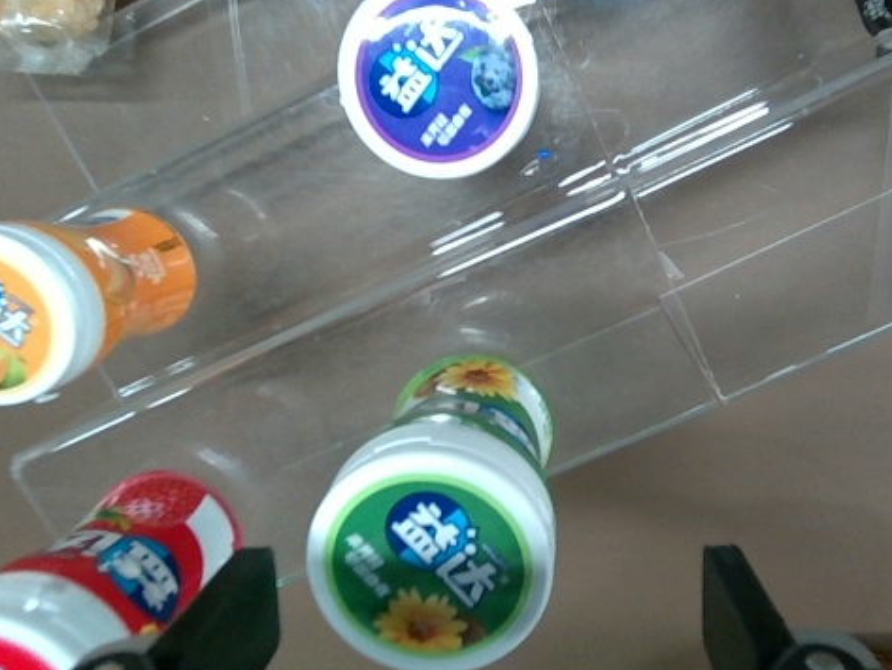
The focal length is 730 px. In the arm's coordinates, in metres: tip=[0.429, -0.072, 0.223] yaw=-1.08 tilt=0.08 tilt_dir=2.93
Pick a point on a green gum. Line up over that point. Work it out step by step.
Green gum: pixel (436, 538)
Spot straight below the gripper: (497, 549)
Offset right in the picture ≈ -0.013 m
Offset up in the picture ≈ 0.003 m
Picture right, in the arm's axes = (cos(yaw), sin(yaw)) = (cos(-1.08), sin(-1.08)) = (0.471, -0.882)
Picture up, in the arm's axes = (-sin(yaw), cos(yaw)) = (0.882, 0.471)
Move = offset right × picture right + offset up × picture up = -0.013 × (0.471, -0.882) + 0.003 × (0.882, 0.471) = (-0.003, 0.013) m
Goal = tip + move = (0.429, -0.072) + (-0.003, 0.013) = (0.426, -0.059) m
Distance to move = √((-0.003)² + 0.013²) = 0.013 m
Already lined up (within 0.02 m)? 0.013 < 0.02, so yes
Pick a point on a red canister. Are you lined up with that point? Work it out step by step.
Red canister: pixel (91, 595)
Spot straight below the gripper: (497, 549)
Offset right in the picture ≈ -0.106 m
Offset up in the picture ≈ -0.023 m
Picture right, in the arm's axes = (cos(yaw), sin(yaw)) = (cos(-1.08), sin(-1.08)) = (0.471, -0.882)
Picture up, in the arm's axes = (-sin(yaw), cos(yaw)) = (0.882, 0.471)
Move = offset right × picture right + offset up × picture up = -0.106 × (0.471, -0.882) + (-0.023) × (0.882, 0.471) = (-0.070, 0.083) m
Goal = tip + move = (0.429, -0.072) + (-0.070, 0.083) = (0.359, 0.011) m
Distance to move = √((-0.070)² + 0.083²) = 0.109 m
Lined up (within 0.02 m)? 0.109 ≥ 0.02, so no
